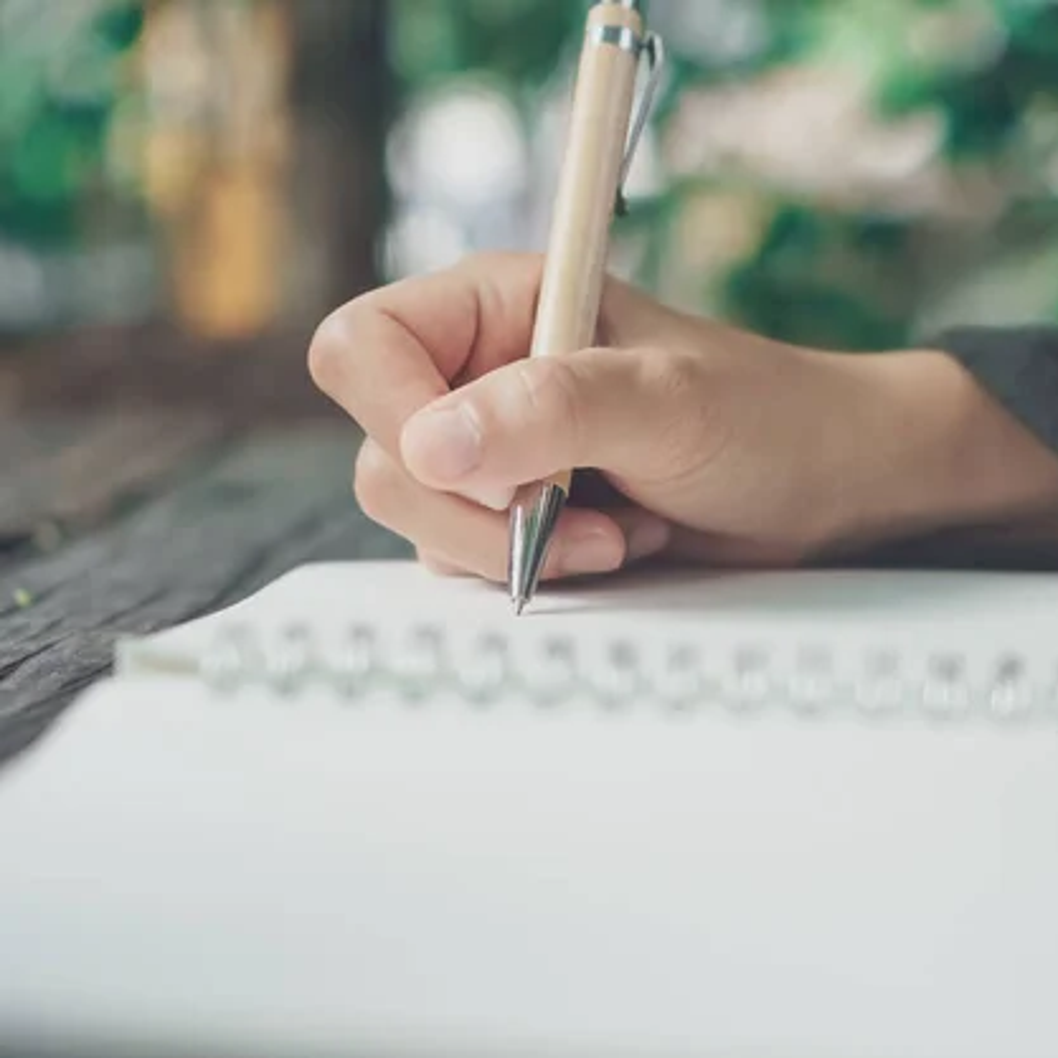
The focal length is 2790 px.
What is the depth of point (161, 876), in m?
0.348
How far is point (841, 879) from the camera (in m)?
0.349
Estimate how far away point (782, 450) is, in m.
0.518
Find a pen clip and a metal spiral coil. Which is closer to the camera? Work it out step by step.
Pen clip: pixel (640, 112), depth ≈ 53.9 cm
Metal spiral coil: pixel (830, 686), depth ≈ 40.5 cm
Depths: 40.5 < 53.9
Closer to the camera: metal spiral coil
